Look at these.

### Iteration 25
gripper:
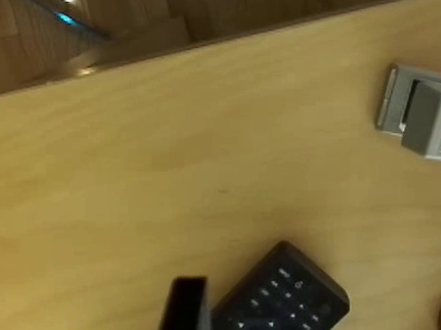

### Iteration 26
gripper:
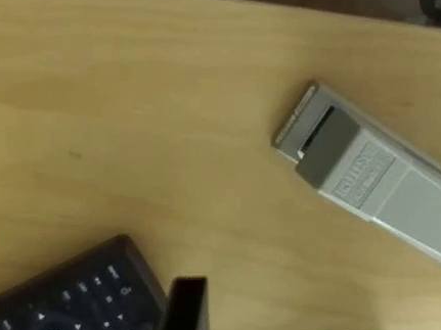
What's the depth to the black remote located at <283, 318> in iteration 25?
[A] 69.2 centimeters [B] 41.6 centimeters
[B] 41.6 centimeters
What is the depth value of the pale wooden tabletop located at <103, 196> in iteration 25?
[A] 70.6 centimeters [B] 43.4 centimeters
[B] 43.4 centimeters
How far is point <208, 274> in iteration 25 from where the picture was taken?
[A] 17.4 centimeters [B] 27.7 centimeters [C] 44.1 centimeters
[C] 44.1 centimeters
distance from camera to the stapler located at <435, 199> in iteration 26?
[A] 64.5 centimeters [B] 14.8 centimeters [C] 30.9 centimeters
[C] 30.9 centimeters
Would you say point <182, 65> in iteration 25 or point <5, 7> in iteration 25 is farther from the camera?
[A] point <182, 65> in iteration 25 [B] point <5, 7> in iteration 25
[B] point <5, 7> in iteration 25
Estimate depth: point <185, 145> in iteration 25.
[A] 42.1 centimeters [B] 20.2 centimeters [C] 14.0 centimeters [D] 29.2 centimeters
[A] 42.1 centimeters
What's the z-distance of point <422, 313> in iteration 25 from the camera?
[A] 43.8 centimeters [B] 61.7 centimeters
[A] 43.8 centimeters
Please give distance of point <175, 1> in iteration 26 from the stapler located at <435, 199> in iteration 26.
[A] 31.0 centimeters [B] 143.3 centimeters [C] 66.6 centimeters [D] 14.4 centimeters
[D] 14.4 centimeters
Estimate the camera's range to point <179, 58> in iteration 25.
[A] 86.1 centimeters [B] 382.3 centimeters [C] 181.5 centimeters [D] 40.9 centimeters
[D] 40.9 centimeters
